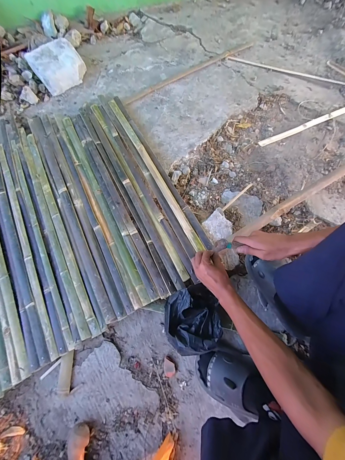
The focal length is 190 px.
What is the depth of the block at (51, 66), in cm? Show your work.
Endpoints: (44, 44), (71, 88)
Physical span ≈ 25.6 cm
Span in pixels = √((71 - 44)² + (88 - 44)²) = 52 px
Depth = focal length · physical span / span in pixels = 190 · 25.6 / 52 = 93.5 cm
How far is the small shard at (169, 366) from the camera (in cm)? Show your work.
Endpoints: (168, 356), (168, 378)
Physical span ≈ 6.4 cm
Span in pixels = 378 - 356 = 22 px
Depth = focal length · physical span / span in pixels = 190 · 6.4 / 22 = 55.3 cm
